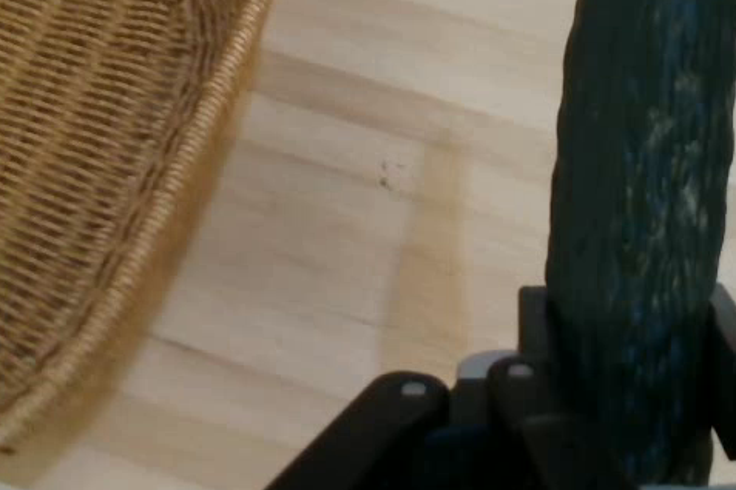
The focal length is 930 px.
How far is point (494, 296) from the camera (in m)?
0.403
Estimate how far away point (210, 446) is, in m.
0.373
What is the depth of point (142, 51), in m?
0.434
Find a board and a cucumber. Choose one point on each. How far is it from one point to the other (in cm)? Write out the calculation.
Board: at (418, 177), depth ≈ 42.6 cm
Cucumber: at (653, 145), depth ≈ 15.4 cm
Gap across the image ≈ 4.8 cm
Depth gap = 42.6 - 15.4 = 27.2 cm
Straight-line distance = sqrt(gap across the image^2 + depth gap^2) = sqrt(4.8^2 + 27.2^2) = 27.6 cm
